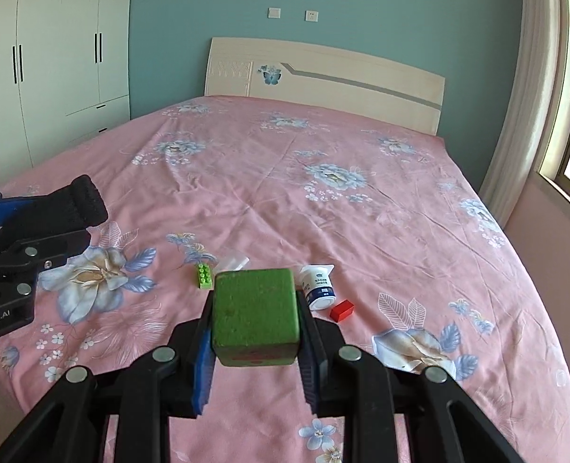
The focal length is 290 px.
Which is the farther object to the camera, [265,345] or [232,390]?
[232,390]

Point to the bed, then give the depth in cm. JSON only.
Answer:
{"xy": [353, 214], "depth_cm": 77.9}

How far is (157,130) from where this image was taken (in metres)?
1.22

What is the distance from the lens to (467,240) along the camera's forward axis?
0.75 m

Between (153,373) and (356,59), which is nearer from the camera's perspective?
(153,373)

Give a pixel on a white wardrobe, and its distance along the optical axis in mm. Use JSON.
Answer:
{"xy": [55, 48], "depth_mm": 1251}

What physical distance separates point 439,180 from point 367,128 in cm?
70.2

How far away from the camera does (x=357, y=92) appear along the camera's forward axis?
1.84 metres

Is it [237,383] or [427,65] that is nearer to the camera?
[237,383]

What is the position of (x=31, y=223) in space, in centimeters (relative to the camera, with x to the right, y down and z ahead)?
(-14.4, -0.4, 11.9)

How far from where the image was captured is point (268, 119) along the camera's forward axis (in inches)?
60.26

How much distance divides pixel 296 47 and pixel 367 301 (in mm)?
1912

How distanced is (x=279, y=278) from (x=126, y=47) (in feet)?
9.46

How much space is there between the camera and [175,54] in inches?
78.55

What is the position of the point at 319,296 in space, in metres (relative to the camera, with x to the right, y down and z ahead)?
(0.057, 0.105, 0.466)

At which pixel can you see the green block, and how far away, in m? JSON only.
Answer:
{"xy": [255, 315], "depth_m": 0.095}

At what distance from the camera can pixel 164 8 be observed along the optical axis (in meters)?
1.76

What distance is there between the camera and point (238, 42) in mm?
1820

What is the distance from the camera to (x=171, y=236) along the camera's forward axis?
1.933 feet
